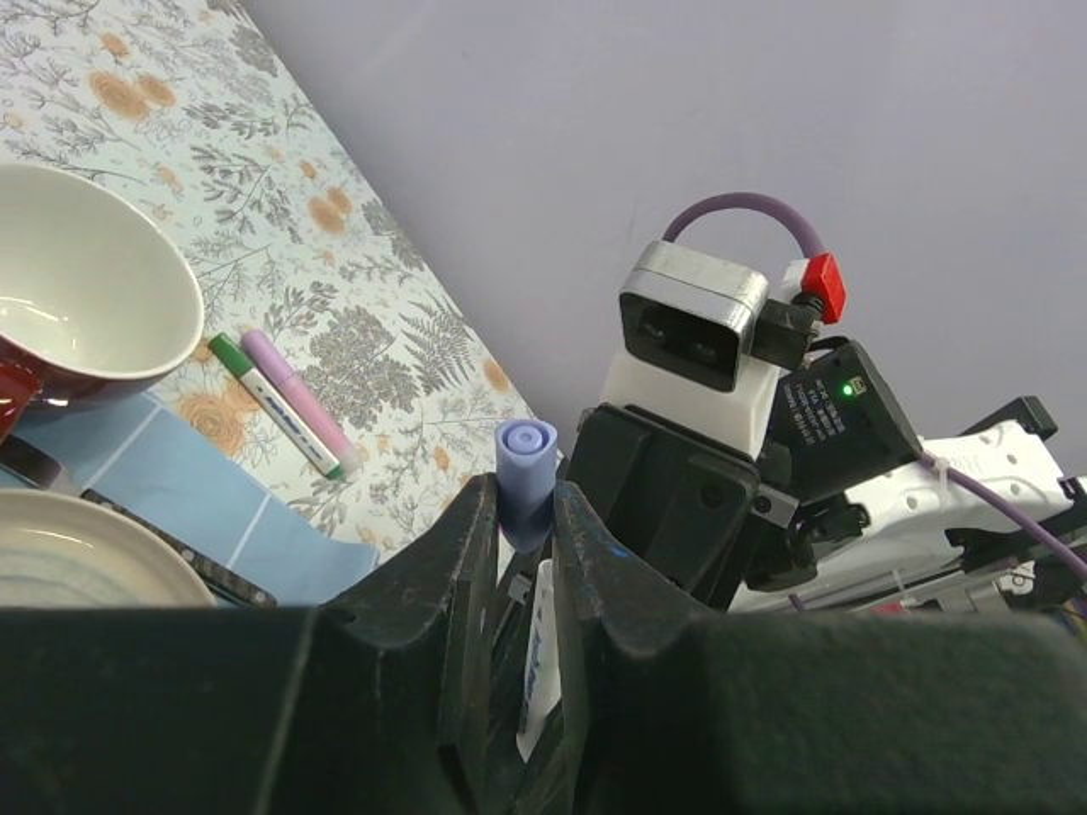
On which side should I place a label so it stays clear of the pink pen near <259, 347>, left or right?
right

If a spotlight crossed the photo starting at the left edge, would it light the green-ended pen near <225, 347> after or before lighting the centre?
before

If someone meant to list the short purple pen cap near <527, 442> and the pink pen near <259, 347> from left to right but mistakenly went right to left, which would they name first, the short purple pen cap near <527, 442> or the pink pen near <259, 347>?
the short purple pen cap

Is the x-value of the green-ended pen near <225, 347> larger than that of the short purple pen cap near <527, 442> in the image?
no

